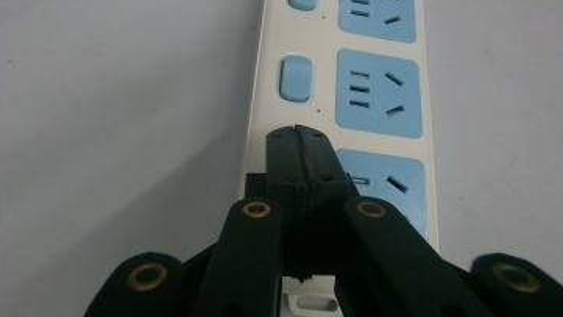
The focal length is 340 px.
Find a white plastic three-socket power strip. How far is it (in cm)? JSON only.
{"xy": [345, 63], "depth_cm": 13.8}
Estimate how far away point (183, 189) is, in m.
0.14
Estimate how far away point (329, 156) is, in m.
0.09
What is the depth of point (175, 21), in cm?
16.5
